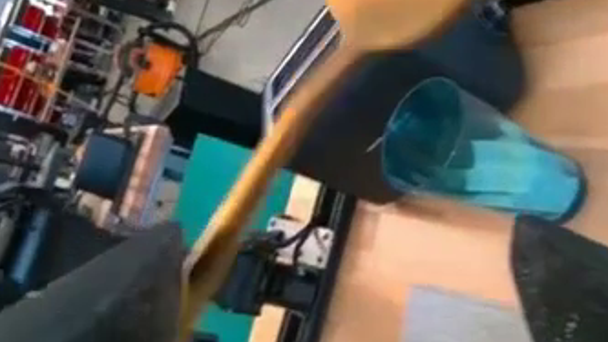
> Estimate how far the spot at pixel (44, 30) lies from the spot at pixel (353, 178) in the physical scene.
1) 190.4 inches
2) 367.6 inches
1
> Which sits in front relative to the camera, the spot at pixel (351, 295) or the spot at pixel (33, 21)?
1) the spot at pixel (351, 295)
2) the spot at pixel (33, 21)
1
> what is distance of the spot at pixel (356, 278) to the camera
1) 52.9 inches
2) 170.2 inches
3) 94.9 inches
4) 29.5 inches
4
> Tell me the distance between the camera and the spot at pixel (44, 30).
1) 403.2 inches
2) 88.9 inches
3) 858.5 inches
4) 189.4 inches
4
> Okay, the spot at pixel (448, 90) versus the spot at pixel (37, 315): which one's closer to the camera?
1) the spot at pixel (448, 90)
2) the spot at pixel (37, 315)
2
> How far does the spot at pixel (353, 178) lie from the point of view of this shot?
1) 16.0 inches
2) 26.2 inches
2
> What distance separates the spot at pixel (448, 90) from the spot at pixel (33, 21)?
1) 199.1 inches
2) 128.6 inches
1
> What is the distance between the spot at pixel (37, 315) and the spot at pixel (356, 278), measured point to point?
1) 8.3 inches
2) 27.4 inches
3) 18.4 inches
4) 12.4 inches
2
